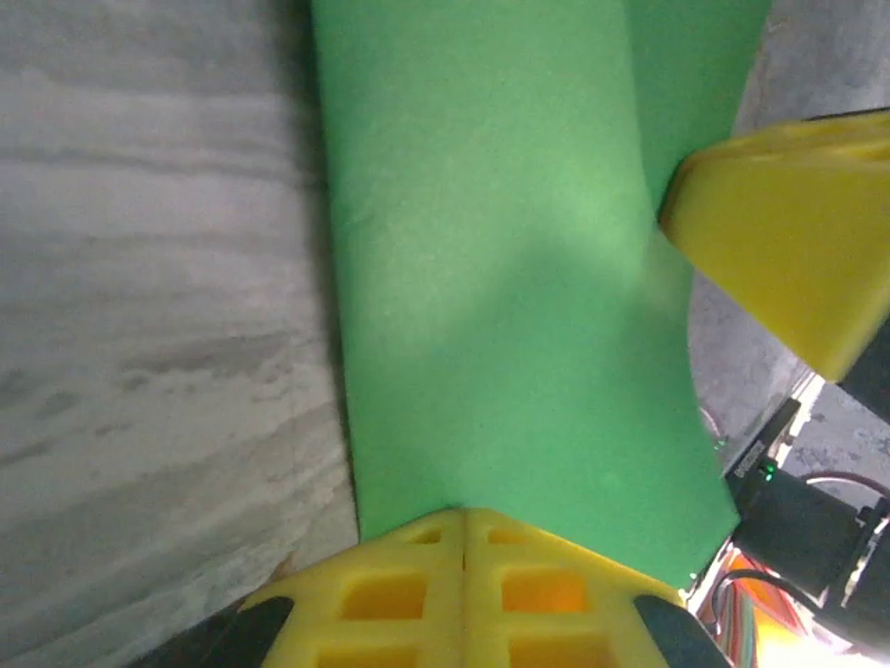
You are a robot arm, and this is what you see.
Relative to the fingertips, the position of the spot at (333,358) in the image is higher.
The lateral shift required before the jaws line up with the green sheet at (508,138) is 0.5 cm right.
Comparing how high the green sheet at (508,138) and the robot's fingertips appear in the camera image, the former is higher.
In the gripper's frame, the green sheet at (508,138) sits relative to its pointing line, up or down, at 6.5 cm up.
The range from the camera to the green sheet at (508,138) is 6.3 cm.
